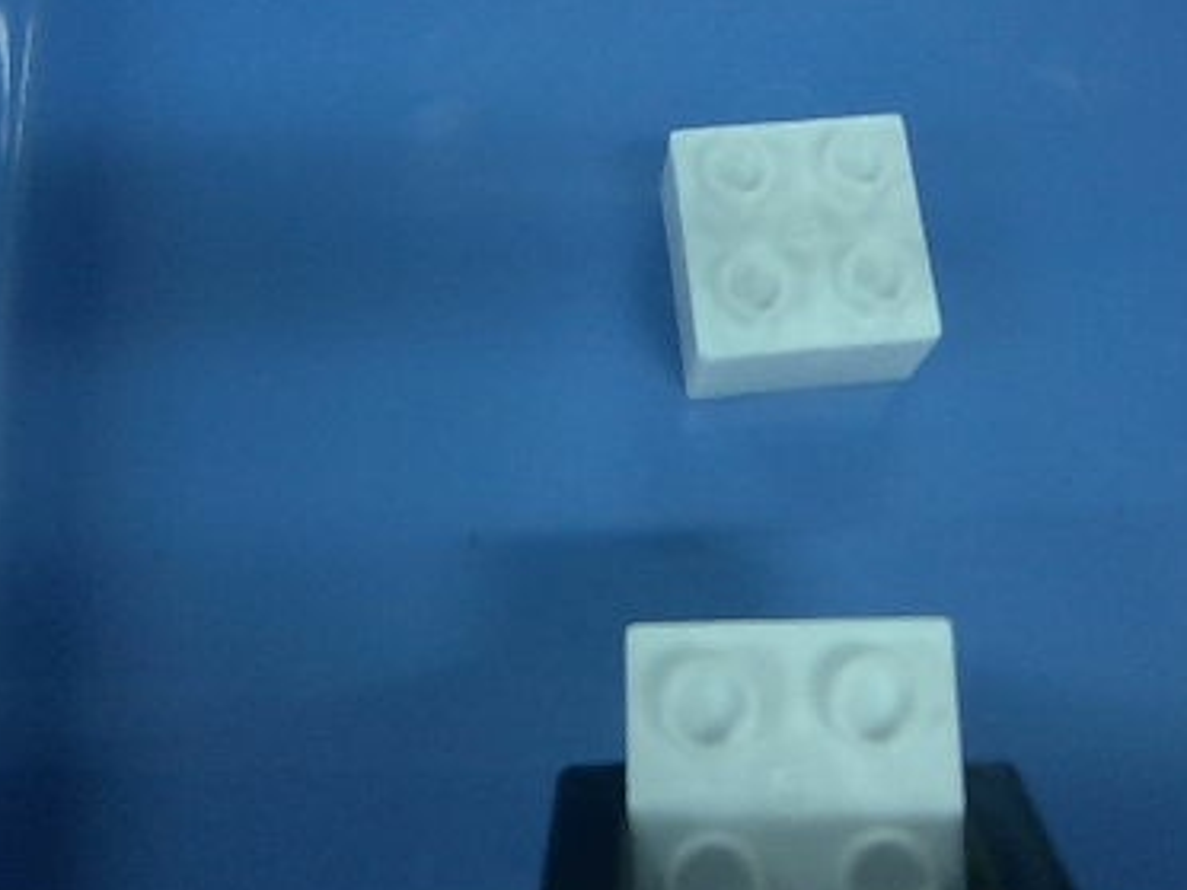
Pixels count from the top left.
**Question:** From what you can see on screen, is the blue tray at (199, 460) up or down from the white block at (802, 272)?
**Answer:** Down.

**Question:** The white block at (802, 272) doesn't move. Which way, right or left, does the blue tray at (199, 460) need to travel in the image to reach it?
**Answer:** Right.

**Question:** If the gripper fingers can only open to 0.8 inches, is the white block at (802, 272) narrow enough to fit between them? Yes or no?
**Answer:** No.

